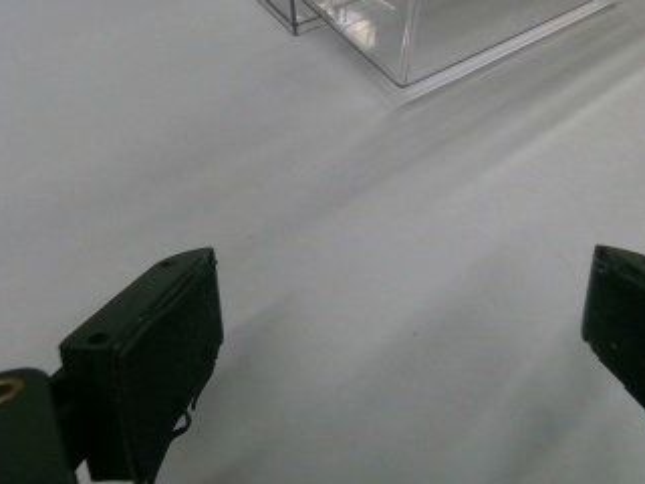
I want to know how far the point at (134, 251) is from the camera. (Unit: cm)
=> 13.2 centimetres
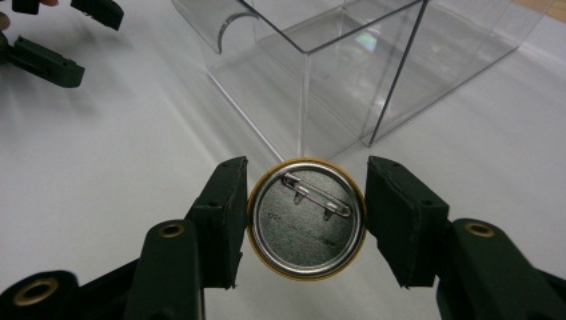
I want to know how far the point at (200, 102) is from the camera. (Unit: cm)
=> 24.2 centimetres
